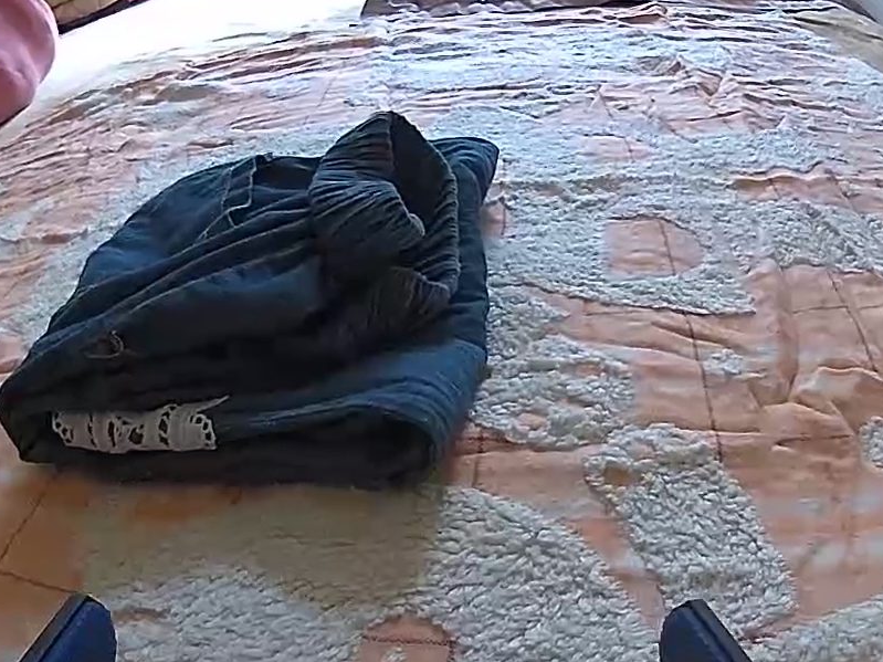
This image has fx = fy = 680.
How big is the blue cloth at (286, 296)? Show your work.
True size ≈ 16.4 cm
Edge pixels: (77, 290), (488, 303)
Size in pixels = √((488 - 77)² + (303 - 290)²) = 411 px
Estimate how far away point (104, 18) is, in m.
1.70
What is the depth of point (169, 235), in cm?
28.8
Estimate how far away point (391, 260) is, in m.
0.24
